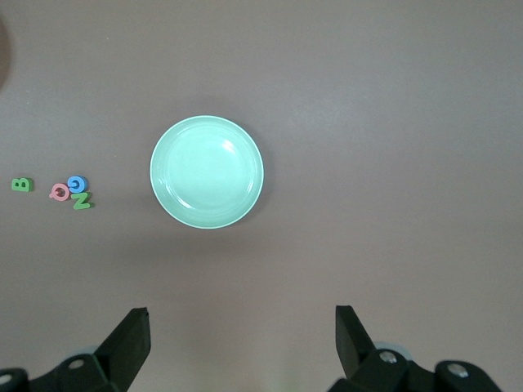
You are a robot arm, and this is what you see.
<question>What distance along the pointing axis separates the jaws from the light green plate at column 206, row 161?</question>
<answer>Approx. 16.5 in.</answer>
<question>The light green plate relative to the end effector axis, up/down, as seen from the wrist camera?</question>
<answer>3.0 in up.</answer>
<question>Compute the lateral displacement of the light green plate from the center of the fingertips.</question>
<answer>3.5 in to the left.</answer>
